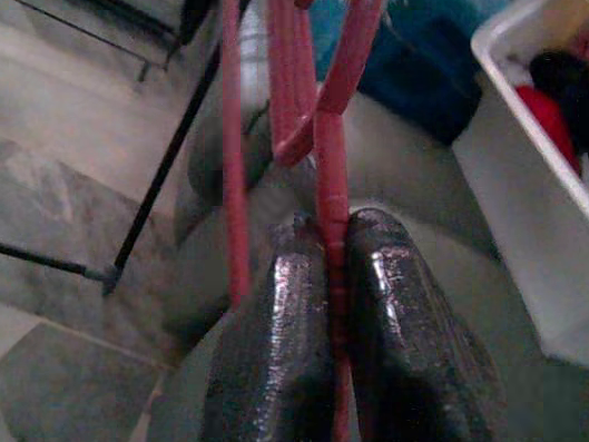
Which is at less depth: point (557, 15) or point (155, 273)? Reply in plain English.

Of point (557, 15) and point (155, 273), nearest the camera position is point (557, 15).

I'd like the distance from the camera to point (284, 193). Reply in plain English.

The distance between the lens and point (284, 193) is 50.3 centimeters.

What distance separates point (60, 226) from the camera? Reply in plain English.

Measured from the camera, point (60, 226) is 82.9 centimeters away.

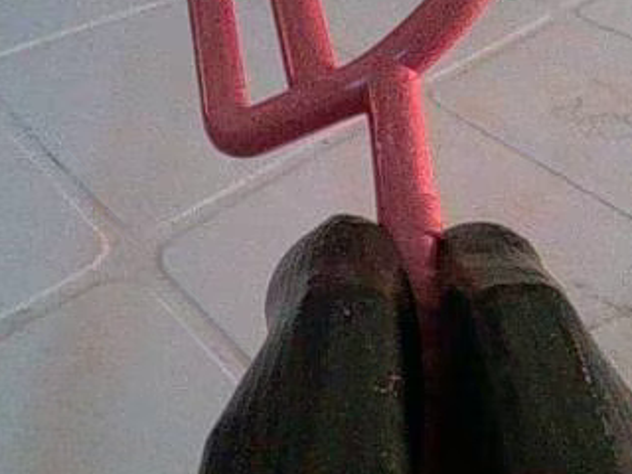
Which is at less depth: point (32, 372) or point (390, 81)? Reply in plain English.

Of point (32, 372) and point (390, 81), nearest the camera position is point (390, 81).

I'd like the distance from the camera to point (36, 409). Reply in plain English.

The distance between the lens and point (36, 409) is 17.1 centimeters.

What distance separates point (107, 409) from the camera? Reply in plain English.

Measured from the camera, point (107, 409) is 17.3 centimeters away.

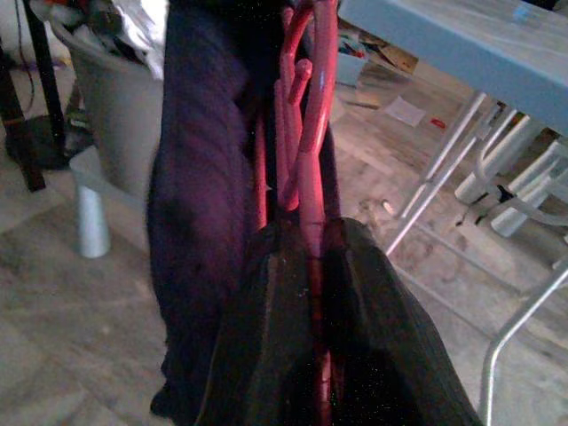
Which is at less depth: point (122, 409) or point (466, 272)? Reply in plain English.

Of point (122, 409) and point (466, 272), nearest the camera position is point (122, 409).

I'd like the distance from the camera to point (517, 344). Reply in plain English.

The distance between the lens and point (517, 344) is 100.0 centimeters.

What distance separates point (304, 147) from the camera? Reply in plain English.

Measured from the camera, point (304, 147) is 9.3 centimeters away.

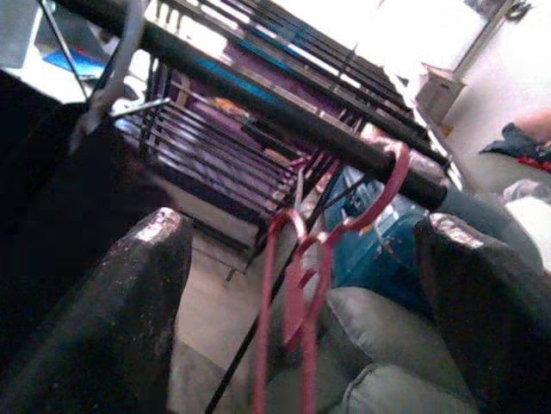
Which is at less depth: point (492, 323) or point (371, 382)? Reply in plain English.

Of point (492, 323) and point (371, 382), nearest the camera position is point (492, 323).

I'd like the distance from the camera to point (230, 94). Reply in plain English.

The distance between the lens and point (230, 94) is 18.5 centimeters.

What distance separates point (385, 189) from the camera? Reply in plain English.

Measured from the camera, point (385, 189) is 19.6 centimeters away.

